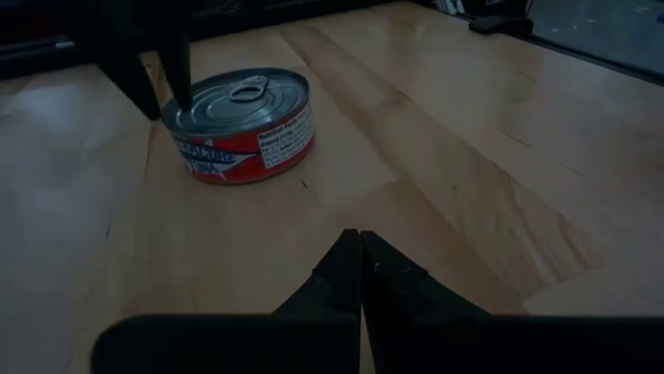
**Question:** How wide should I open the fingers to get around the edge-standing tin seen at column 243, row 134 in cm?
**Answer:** 7.3 centimetres.

